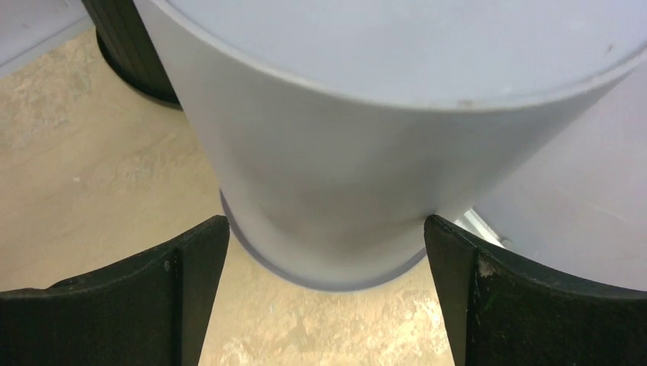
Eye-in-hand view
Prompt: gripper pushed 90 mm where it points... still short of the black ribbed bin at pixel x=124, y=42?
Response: yes

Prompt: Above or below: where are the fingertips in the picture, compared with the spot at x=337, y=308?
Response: above

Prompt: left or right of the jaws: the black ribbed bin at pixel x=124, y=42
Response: left

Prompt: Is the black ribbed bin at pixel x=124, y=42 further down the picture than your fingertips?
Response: no

